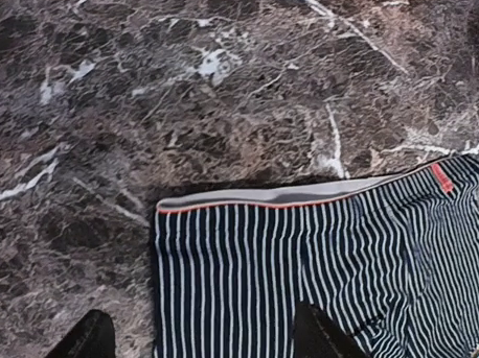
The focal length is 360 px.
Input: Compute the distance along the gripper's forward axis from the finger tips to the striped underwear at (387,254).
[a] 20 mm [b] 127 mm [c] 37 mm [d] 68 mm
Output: [b] 127 mm
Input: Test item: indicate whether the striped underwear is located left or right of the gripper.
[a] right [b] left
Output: [a] right
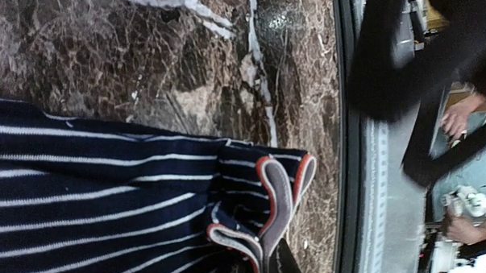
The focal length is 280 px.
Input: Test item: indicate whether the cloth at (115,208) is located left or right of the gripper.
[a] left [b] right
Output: [a] left
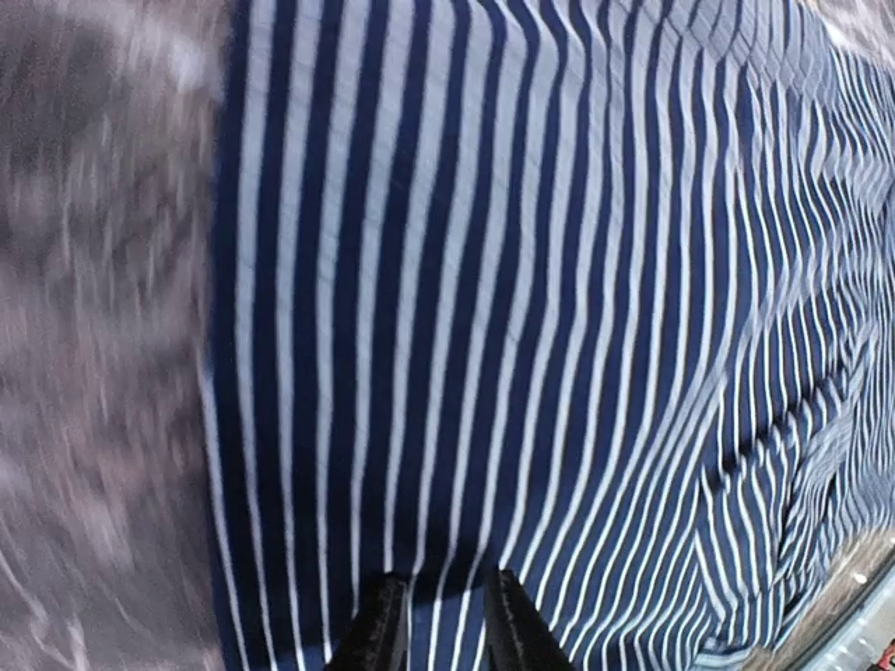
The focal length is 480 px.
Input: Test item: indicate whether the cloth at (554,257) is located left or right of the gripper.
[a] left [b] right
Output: [b] right
